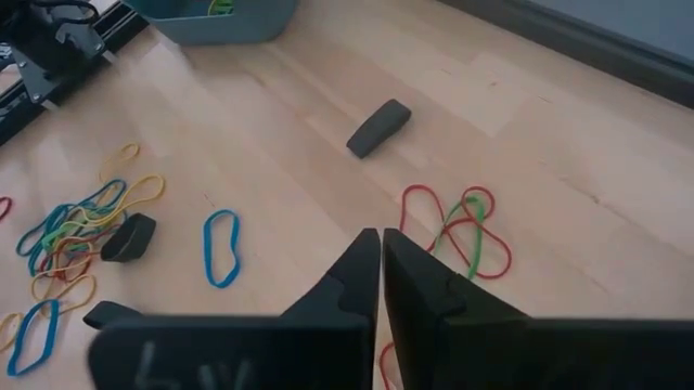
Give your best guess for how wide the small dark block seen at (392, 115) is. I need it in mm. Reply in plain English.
The real-world width of the small dark block seen at (392, 115) is close to 23 mm.
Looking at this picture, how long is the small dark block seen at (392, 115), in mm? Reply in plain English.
The overall length of the small dark block seen at (392, 115) works out to 60 mm.
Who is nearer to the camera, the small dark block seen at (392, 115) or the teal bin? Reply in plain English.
Between the small dark block seen at (392, 115) and the teal bin, the lens is nearest to the small dark block.
